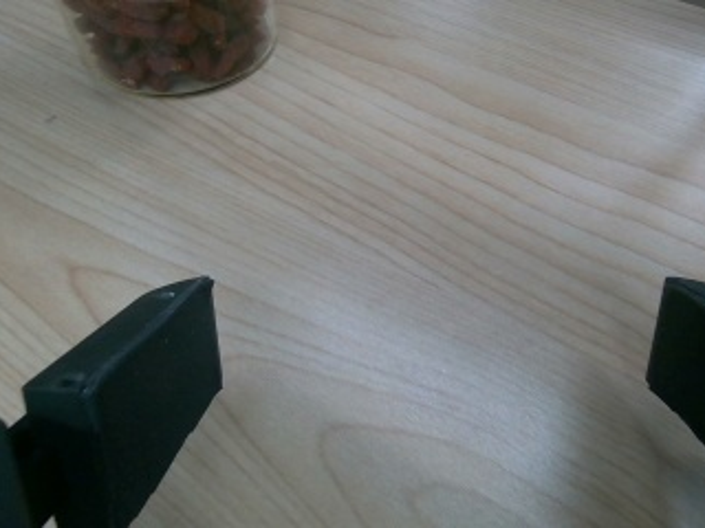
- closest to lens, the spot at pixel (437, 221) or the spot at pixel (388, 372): the spot at pixel (388, 372)
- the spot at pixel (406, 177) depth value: 5.4 inches
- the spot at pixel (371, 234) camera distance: 5.0 inches
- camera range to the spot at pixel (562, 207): 5.1 inches
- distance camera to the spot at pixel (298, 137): 5.8 inches
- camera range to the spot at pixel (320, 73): 6.4 inches
